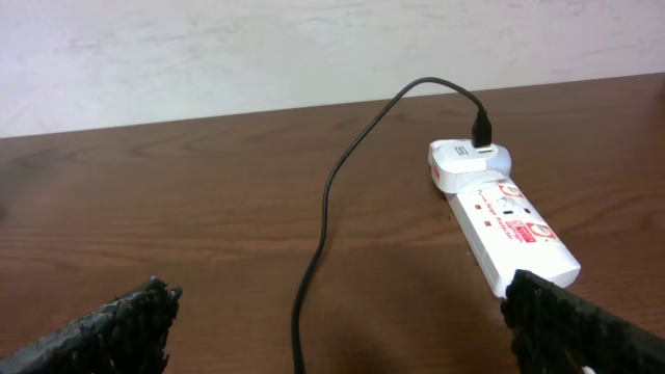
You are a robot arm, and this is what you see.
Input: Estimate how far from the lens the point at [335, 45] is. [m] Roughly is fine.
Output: Approx. 0.54 metres.
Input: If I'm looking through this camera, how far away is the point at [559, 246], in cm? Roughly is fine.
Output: Approx. 26 centimetres.
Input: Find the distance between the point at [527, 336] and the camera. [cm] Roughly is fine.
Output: Approx. 8 centimetres.
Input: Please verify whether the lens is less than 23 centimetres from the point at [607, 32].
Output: No.
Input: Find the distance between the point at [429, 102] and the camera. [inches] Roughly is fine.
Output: Approx. 22 inches.
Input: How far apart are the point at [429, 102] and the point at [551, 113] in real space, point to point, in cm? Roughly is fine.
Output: Approx. 18 centimetres.
